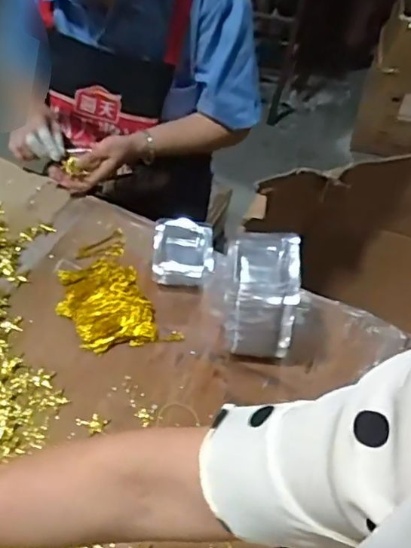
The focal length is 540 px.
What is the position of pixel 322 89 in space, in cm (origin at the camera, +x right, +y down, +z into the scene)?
(49.8, -79.9, 261.4)

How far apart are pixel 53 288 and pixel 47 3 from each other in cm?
48.2

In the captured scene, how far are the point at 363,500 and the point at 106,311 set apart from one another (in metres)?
0.54

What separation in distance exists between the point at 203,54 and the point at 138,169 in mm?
219

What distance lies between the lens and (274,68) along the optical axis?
2713 millimetres

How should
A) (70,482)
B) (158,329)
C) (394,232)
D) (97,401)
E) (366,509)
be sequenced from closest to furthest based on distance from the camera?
(366,509)
(70,482)
(97,401)
(158,329)
(394,232)

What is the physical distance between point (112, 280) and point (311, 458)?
1.779ft

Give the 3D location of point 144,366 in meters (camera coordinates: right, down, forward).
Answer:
(-0.080, 0.121, 0.684)

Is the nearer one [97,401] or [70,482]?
[70,482]

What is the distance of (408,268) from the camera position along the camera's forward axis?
1363 mm

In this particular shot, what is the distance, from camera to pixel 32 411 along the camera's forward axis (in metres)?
0.63

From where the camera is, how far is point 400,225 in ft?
4.36

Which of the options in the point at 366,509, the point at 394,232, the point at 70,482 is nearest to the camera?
the point at 366,509

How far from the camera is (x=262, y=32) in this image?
2483mm

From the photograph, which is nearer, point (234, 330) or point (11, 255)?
point (234, 330)

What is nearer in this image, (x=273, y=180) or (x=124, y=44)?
(x=124, y=44)

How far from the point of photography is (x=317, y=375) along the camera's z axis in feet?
2.33

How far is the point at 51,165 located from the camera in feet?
2.97

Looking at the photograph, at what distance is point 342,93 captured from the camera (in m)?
2.68

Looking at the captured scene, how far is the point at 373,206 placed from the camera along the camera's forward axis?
123.9 cm

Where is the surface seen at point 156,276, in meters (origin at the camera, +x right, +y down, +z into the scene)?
(-0.072, 0.005, 0.773)

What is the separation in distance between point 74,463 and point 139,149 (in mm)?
689

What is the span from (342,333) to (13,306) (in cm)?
45.6
